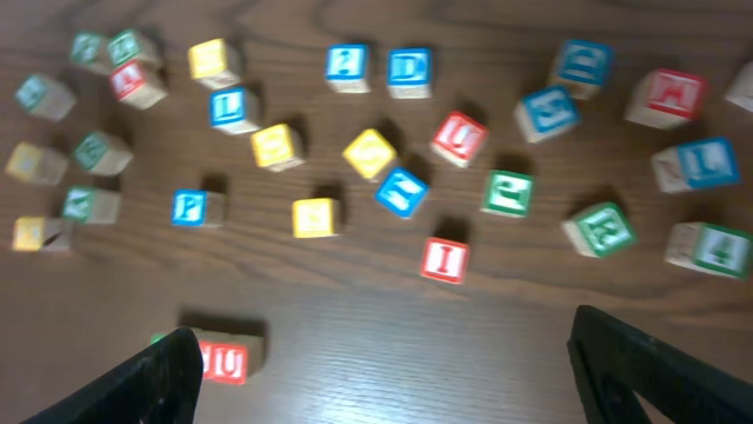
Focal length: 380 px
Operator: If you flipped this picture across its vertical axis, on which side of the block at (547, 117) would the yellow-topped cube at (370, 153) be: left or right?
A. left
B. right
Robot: B
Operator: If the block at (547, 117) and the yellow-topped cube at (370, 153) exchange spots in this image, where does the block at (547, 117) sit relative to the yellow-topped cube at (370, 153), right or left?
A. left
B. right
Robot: A
